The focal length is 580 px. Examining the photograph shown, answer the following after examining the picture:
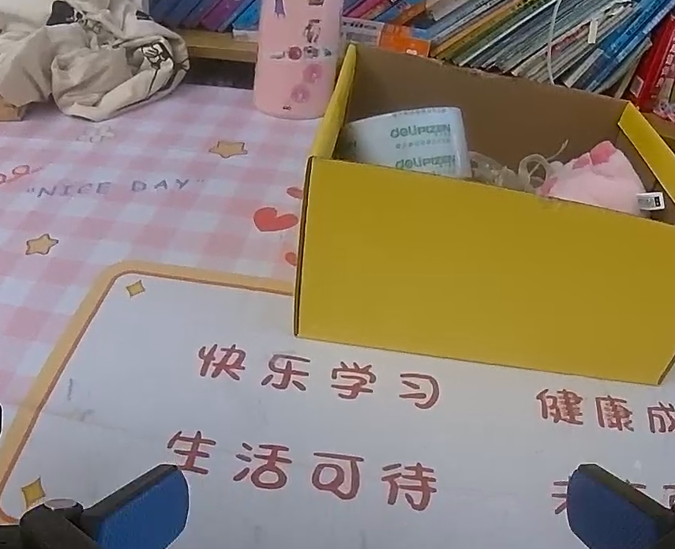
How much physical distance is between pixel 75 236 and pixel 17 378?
0.455ft

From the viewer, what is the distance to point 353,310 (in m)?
0.33

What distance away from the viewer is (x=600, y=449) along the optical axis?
30.2cm

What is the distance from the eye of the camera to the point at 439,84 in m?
0.45

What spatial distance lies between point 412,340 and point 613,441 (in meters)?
0.13

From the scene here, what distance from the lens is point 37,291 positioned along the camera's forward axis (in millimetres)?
359

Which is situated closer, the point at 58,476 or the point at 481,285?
the point at 58,476

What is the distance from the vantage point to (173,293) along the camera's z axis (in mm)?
371

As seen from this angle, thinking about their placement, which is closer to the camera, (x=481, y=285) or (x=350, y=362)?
(x=481, y=285)

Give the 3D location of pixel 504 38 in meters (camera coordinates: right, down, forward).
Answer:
(0.198, -0.293, 0.665)

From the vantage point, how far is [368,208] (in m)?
0.29

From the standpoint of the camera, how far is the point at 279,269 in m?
0.40

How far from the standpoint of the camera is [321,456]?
285 millimetres

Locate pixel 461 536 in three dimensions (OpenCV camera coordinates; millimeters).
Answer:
(58, 123, 255)

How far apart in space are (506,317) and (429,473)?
0.321 ft

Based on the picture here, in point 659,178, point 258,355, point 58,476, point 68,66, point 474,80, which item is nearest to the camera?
point 58,476

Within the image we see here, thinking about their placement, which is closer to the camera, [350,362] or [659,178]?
[350,362]

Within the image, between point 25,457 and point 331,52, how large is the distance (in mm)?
468

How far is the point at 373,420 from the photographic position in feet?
1.00

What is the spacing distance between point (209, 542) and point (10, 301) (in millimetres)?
218

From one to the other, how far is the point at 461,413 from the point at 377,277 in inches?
3.47

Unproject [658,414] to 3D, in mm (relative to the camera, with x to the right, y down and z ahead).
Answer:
(202, 85, 327)

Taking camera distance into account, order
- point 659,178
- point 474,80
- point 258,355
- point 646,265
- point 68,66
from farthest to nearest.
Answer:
1. point 68,66
2. point 474,80
3. point 659,178
4. point 258,355
5. point 646,265
